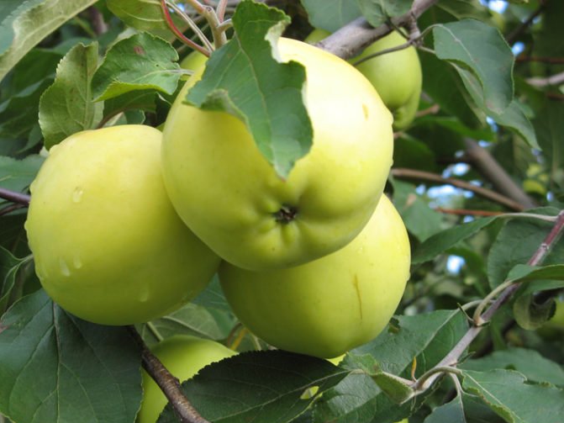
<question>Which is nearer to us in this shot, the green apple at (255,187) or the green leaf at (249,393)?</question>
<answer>The green apple</answer>
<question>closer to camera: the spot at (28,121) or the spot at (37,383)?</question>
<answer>The spot at (37,383)</answer>
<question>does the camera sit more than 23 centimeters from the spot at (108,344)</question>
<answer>Yes</answer>
